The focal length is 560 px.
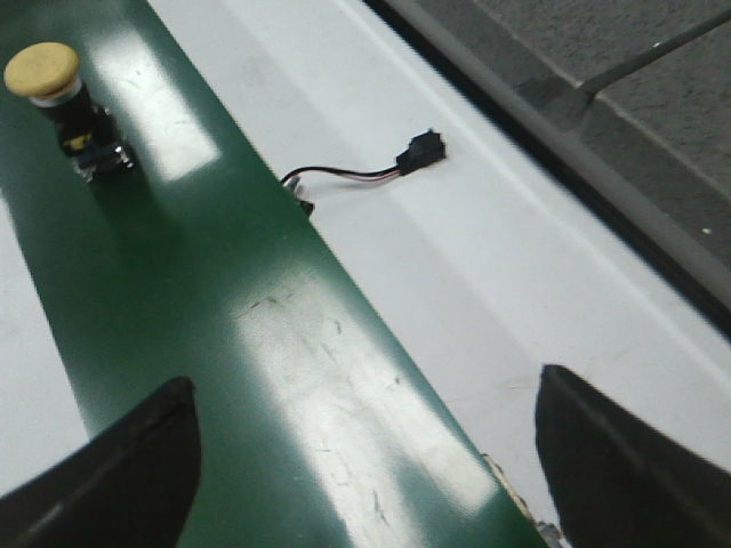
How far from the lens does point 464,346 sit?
34.0 cm

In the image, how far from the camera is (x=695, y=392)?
317mm

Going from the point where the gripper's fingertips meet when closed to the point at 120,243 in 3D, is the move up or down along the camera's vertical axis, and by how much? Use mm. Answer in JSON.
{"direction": "up", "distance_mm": 42}

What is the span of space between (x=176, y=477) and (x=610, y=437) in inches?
2.83

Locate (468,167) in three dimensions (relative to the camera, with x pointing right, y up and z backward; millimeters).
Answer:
(78, 68, -411)

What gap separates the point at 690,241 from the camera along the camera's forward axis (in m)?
0.315

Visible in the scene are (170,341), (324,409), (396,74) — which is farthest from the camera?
(396,74)

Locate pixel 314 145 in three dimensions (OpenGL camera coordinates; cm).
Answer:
(-3.6, 8.9, -43.1)

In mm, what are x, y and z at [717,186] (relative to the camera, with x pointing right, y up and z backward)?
(172, 36, -274)

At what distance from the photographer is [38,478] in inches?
2.98

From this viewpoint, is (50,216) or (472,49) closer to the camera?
(50,216)

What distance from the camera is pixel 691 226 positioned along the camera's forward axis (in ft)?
0.982

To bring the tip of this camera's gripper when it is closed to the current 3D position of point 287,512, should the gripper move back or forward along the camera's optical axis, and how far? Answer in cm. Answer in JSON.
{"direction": "forward", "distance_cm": 12.1}

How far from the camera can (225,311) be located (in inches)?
11.36

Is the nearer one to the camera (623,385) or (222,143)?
(623,385)

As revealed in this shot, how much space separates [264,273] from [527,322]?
163 millimetres

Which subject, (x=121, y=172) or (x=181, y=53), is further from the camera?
(x=181, y=53)

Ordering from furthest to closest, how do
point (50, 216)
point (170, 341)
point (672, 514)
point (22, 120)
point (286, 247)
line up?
point (22, 120), point (50, 216), point (286, 247), point (170, 341), point (672, 514)

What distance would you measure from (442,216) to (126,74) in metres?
0.238

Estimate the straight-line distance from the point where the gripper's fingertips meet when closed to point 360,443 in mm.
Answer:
142

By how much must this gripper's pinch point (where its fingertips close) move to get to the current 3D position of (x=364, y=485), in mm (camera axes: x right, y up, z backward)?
(-2, -64, -124)

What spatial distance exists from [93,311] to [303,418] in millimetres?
128

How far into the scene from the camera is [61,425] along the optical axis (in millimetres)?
337

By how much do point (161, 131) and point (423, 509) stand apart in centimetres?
27.0

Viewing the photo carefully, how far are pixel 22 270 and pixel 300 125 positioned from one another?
227 mm

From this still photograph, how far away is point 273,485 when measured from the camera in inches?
9.59

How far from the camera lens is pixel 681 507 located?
0.219 ft
